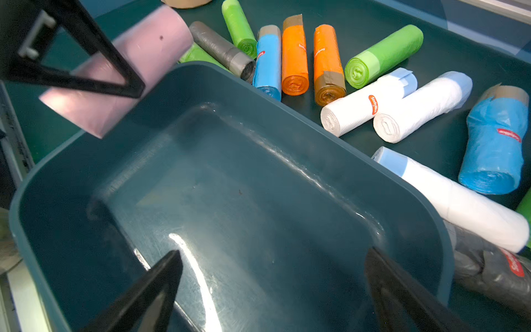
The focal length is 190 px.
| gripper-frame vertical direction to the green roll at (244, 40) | up |
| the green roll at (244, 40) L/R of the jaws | left |
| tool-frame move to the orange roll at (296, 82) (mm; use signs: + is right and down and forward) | [+44, -55, +264] |
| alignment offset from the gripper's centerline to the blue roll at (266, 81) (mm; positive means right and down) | [-5, -59] |
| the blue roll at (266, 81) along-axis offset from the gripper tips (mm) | 246 |
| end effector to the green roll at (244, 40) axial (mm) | 325 |
